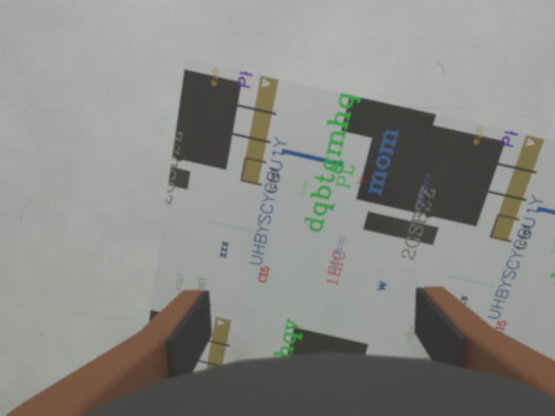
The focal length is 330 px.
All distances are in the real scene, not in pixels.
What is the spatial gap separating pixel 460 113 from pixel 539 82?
1.35 inches

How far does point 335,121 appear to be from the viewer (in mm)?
146

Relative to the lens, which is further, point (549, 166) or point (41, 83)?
point (41, 83)

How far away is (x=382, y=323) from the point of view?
162mm

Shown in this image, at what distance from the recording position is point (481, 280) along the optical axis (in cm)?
15.2

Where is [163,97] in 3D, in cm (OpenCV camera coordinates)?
(-5.1, -5.0, 15.3)

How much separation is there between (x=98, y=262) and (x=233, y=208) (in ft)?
0.248

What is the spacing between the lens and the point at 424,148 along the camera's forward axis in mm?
144

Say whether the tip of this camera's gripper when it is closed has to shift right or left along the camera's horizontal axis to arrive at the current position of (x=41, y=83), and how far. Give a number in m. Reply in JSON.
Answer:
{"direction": "left", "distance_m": 0.120}

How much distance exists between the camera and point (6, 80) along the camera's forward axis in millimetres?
161

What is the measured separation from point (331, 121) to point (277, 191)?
40 mm

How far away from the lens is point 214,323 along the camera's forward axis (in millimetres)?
173

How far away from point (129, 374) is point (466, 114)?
15.3cm

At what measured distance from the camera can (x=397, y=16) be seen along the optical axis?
0.135 meters

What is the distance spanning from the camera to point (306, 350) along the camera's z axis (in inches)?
6.68

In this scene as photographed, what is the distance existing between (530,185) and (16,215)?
24.5 centimetres

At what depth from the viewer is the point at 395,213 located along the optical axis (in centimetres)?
15.1

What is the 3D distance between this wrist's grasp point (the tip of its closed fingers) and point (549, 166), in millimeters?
123

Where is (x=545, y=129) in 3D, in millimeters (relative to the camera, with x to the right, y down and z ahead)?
(117, -34, 136)

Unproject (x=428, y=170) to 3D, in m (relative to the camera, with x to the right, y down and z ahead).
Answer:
(0.069, -0.017, 0.145)

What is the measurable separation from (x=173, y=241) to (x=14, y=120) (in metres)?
0.092
